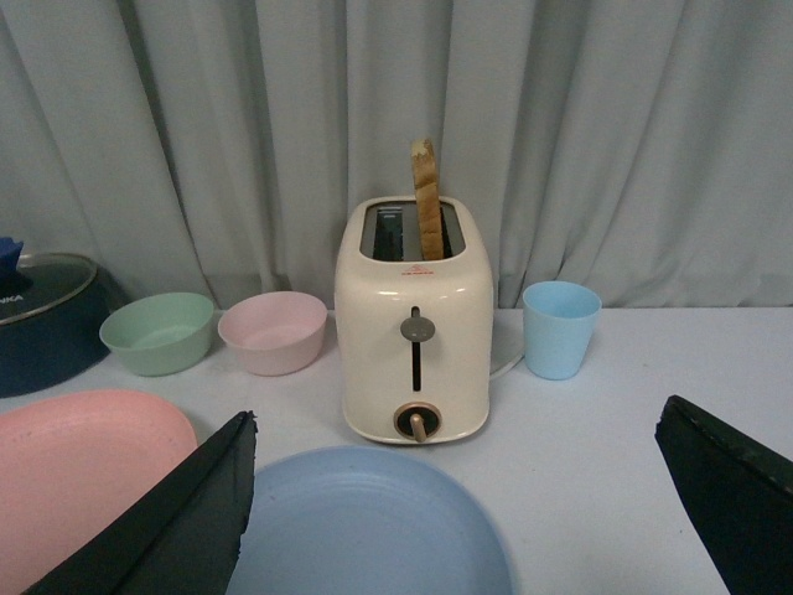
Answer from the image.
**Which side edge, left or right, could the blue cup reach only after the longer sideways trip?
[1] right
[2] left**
2

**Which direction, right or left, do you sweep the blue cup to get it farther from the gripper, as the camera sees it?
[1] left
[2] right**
2

